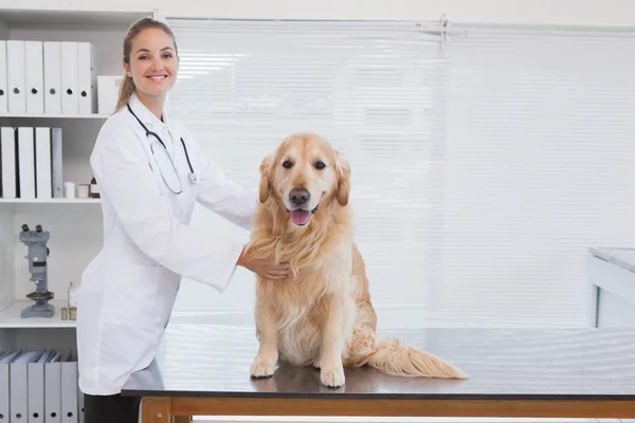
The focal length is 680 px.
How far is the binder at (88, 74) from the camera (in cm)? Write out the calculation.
Edges: (86, 42), (86, 115)
True span ≈ 32.8 cm
Apparent span = 115 - 42 = 73 px
Distance = focal length × true span / apparent span = 680 × 32.8 / 73 = 305.5 cm
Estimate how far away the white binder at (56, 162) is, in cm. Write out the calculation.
Edges: (56, 127), (57, 198)
True span ≈ 32.1 cm
Apparent span = √((57 - 56)² + (198 - 127)²) = 71 px
Distance = focal length × true span / apparent span = 680 × 32.1 / 71 = 307.4 cm
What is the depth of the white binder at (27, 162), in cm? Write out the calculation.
Edges: (25, 127), (27, 199)
True span ≈ 32.3 cm
Apparent span = √((27 - 25)² + (199 - 127)²) = 72 px
Distance = focal length × true span / apparent span = 680 × 32.3 / 72 = 305.1 cm
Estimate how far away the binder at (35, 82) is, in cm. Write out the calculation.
Edges: (34, 41), (35, 115)
True span ≈ 32.9 cm
Apparent span = √((35 - 34)² + (115 - 41)²) = 74 px
Distance = focal length × true span / apparent span = 680 × 32.9 / 74 = 302.3 cm
